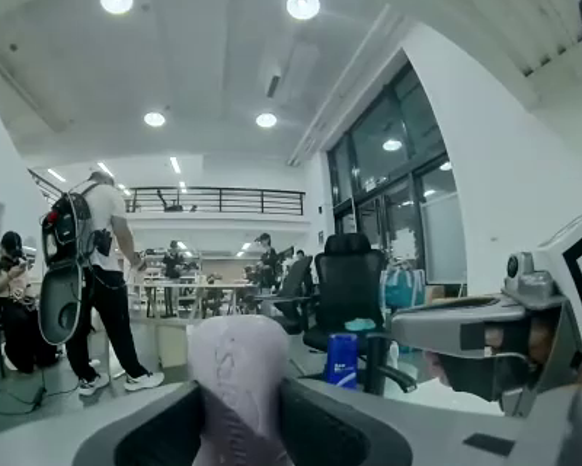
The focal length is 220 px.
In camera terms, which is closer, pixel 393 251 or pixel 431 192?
pixel 431 192

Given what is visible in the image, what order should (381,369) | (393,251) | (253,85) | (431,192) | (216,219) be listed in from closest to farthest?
(381,369)
(431,192)
(393,251)
(253,85)
(216,219)

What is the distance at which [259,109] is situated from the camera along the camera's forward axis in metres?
5.428

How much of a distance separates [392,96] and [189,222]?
5.333 metres

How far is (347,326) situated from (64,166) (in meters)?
8.542

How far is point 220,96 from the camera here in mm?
4867

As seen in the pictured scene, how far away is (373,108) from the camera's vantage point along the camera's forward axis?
15.156 feet

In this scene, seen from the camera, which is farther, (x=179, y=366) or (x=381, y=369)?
(x=179, y=366)

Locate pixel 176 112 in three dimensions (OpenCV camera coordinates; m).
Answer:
(-2.735, -3.232, 4.953)

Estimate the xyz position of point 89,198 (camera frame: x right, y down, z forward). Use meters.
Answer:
(-1.136, -0.257, 0.948)

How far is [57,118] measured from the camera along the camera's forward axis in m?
3.485

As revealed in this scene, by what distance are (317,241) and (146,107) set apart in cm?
565.9

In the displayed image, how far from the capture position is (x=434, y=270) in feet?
10.281

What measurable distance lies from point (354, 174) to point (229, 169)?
138.06 inches

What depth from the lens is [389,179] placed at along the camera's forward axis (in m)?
4.045

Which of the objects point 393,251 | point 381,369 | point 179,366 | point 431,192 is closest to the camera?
point 381,369

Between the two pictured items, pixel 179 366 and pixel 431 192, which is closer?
pixel 179 366

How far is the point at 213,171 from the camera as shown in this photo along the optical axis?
20.564ft

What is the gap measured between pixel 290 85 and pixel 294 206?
3.266 meters

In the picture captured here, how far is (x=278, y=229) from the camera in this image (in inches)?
248.85

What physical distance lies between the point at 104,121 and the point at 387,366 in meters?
7.109

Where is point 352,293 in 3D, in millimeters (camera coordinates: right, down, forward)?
(450, 415, 1543)

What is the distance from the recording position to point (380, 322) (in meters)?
1.401
